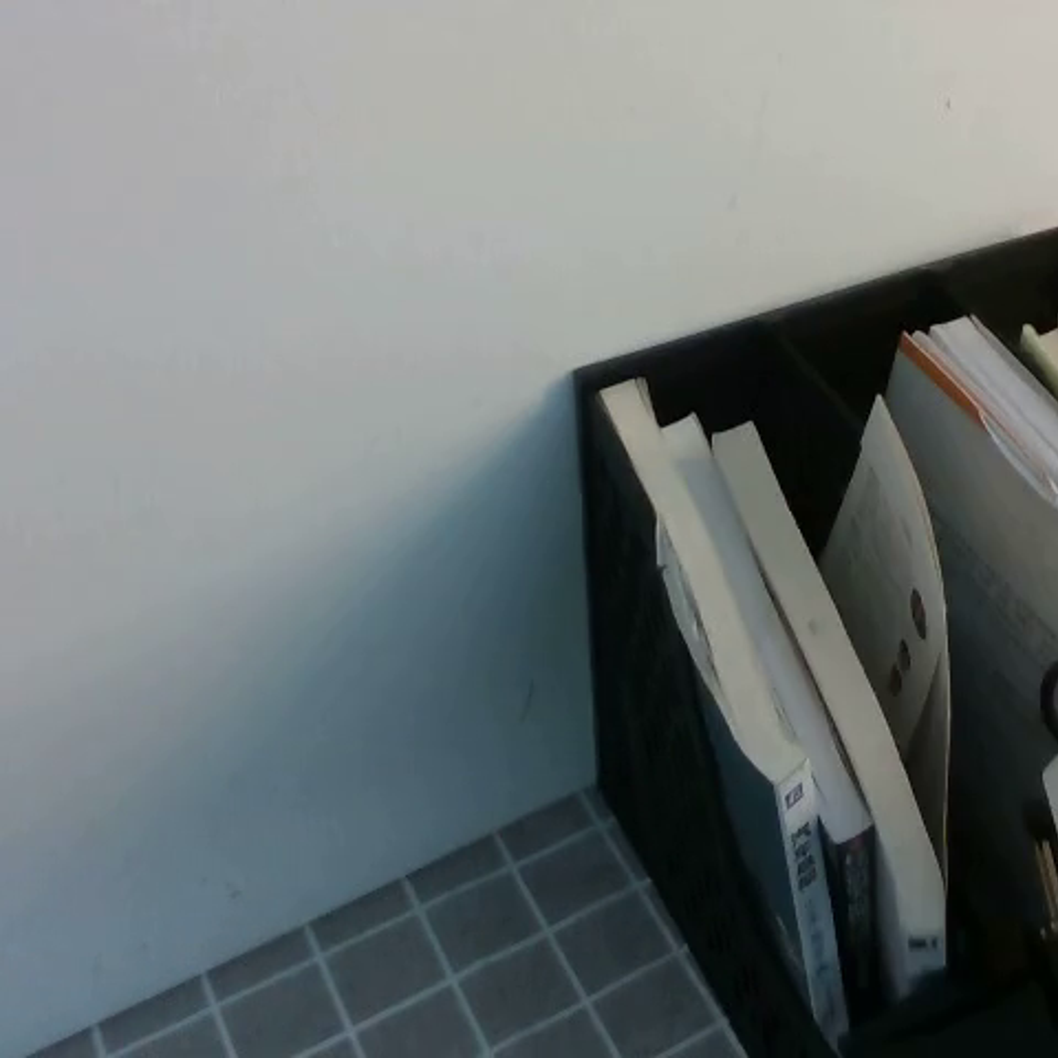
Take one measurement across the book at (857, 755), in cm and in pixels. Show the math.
Actual size ≈ 21.7 cm
Opposite edges: (752, 426), (928, 974)
Size in pixels = √((928 − 752)² + (974 − 426)²) = 576 px
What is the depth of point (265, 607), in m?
0.52
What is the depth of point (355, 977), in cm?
65.9
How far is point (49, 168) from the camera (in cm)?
37.6
